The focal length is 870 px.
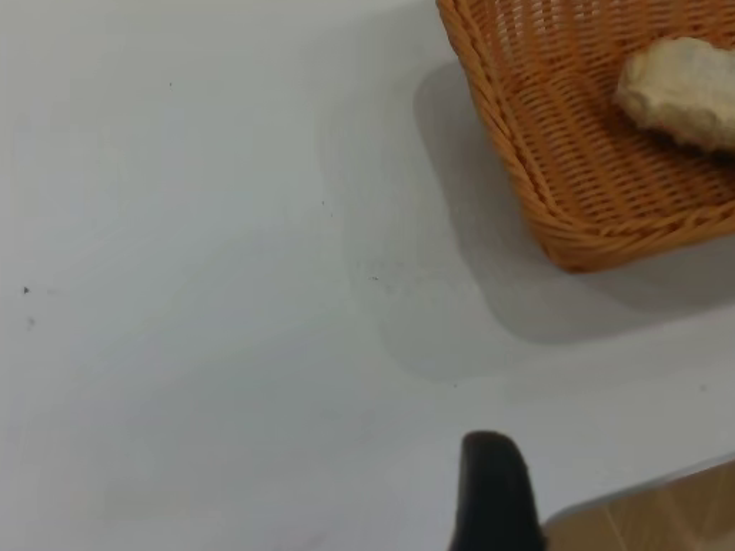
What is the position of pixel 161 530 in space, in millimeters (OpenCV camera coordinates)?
(-98, 122, 417)

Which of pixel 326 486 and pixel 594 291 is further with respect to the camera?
pixel 594 291

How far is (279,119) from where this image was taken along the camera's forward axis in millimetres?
539

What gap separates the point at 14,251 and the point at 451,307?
0.812 ft

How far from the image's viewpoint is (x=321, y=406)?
17.57 inches

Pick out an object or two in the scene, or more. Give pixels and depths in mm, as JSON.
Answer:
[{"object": "basket", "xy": [558, 156], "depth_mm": 506}]

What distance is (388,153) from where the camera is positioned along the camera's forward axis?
525mm

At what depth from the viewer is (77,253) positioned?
49.3 cm

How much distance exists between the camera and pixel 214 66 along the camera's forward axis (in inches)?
22.07

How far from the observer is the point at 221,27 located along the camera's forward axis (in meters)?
0.576

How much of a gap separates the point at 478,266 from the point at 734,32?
22.6 cm

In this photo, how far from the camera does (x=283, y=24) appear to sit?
0.577 m

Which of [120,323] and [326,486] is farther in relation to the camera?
[120,323]

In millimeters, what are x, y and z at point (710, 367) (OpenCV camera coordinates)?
(177, 48, 457)

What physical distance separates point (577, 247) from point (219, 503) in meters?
0.209

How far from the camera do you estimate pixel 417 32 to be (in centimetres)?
57.3

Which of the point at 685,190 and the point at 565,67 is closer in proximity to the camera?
the point at 685,190
